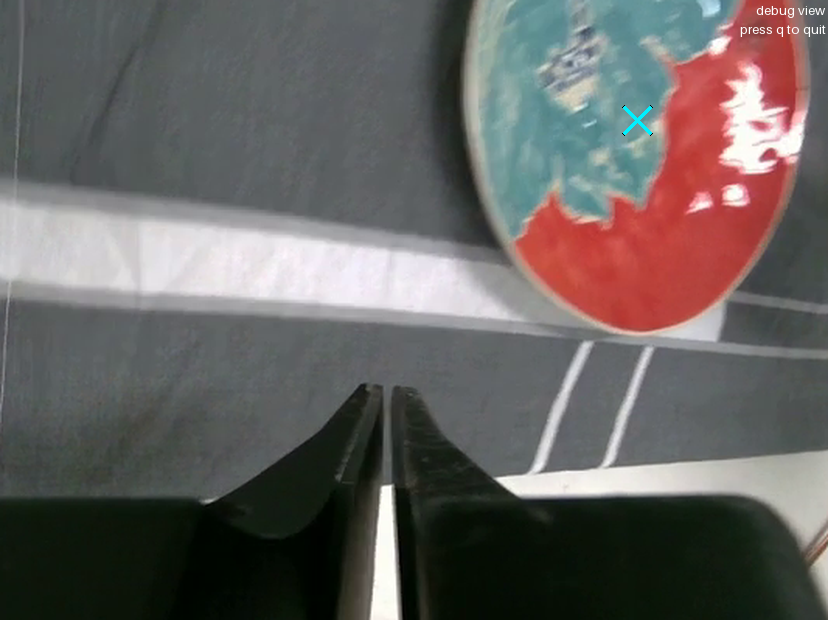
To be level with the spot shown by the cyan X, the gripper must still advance 18.2 cm.
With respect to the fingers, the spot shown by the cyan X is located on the right.
